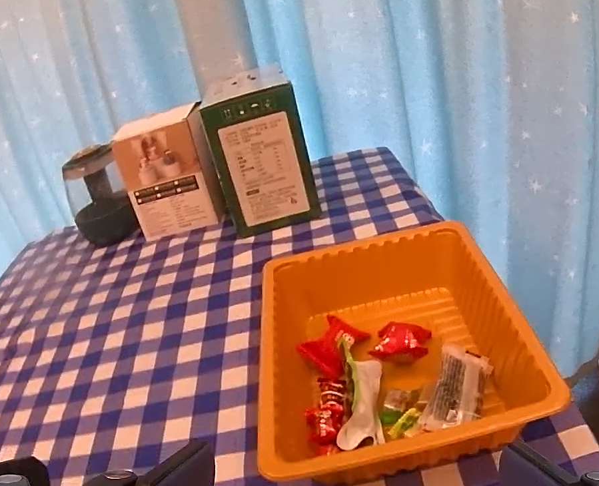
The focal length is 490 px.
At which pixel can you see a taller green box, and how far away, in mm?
[262, 162], 686 mm

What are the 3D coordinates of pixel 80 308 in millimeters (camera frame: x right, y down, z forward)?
(-324, 85, 680)

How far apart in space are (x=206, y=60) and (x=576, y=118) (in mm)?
700

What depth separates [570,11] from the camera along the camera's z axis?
2.417 ft

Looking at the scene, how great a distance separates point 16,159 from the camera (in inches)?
45.98

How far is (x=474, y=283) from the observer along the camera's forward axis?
44.5 centimetres

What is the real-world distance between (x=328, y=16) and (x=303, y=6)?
56mm

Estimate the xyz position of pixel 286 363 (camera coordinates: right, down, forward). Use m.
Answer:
(-0.011, 0.101, 0.415)

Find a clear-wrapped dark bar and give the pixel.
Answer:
(452,388)

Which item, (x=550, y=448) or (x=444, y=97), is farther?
(x=444, y=97)

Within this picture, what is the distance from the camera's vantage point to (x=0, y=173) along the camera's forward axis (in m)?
1.191

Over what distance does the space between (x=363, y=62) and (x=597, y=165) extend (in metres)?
0.511

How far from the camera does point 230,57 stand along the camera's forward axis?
34.64 inches

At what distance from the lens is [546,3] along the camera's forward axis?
2.448 feet

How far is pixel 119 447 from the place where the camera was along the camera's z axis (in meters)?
0.434

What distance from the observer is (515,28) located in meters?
0.793

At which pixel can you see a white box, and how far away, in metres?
[162,182], 0.775 metres

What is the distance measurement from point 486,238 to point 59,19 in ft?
3.545

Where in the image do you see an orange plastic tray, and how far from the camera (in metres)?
[519,328], 0.354 metres

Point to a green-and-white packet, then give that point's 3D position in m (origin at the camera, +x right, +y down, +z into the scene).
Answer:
(366, 401), at (0.052, 0.125, 0.379)

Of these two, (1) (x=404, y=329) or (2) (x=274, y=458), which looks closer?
(2) (x=274, y=458)

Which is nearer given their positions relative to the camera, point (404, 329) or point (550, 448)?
point (550, 448)
